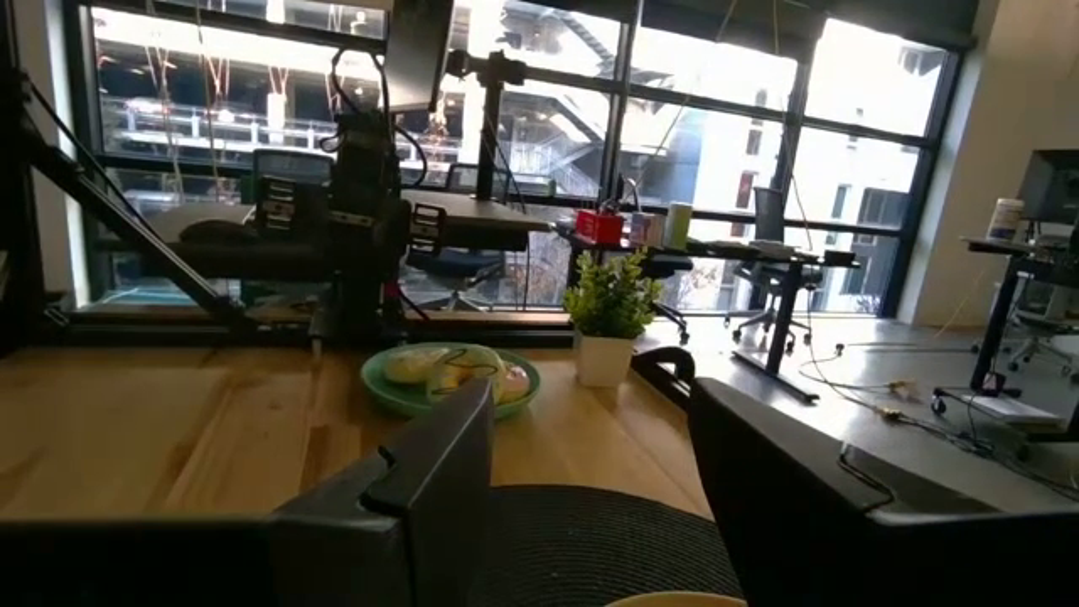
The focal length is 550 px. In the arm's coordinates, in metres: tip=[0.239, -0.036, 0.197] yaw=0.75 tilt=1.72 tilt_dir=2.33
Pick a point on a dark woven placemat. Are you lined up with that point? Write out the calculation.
Dark woven placemat: pixel (590, 547)
Going straight down, the gripper lands: below the image
Gap right in the image ≈ 0.037 m
Gap up in the image ≈ 0.239 m
Image right, in the arm's axes = (cos(yaw), sin(yaw)) = (cos(0.75), sin(0.75)) = (0.732, 0.682)
Image up, in the arm's axes = (-sin(yaw), cos(yaw)) = (-0.682, 0.732)
Move = gap right · image right + gap up · image up = 0.037 · (0.732, 0.682) + 0.239 · (-0.682, 0.732) = (-0.136, 0.200) m
Goal = tip + move = (0.239, -0.036) + (-0.136, 0.200) = (0.103, 0.164) m
Length of the move = √((-0.136)² + 0.200²) = 0.242 m
Lined up (within 0.02 m)? 0.242 ≥ 0.02, so no
